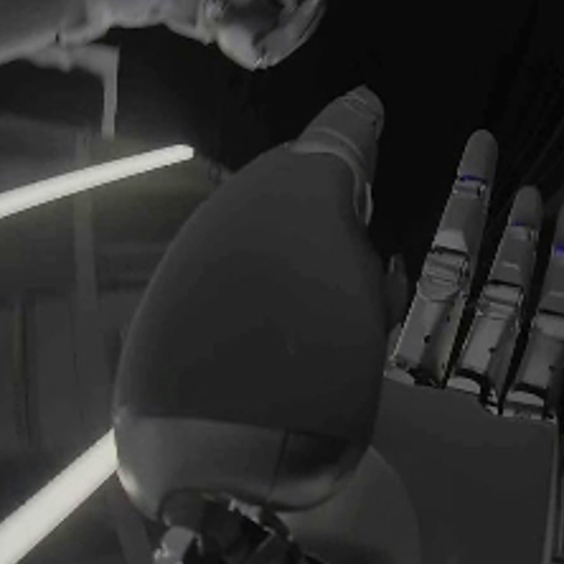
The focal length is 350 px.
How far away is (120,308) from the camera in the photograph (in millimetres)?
2510

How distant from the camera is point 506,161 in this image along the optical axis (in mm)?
908

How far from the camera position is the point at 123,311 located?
2.528 metres

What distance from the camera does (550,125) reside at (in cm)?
71.9

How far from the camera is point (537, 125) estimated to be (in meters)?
0.766

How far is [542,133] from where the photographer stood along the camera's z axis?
754 millimetres
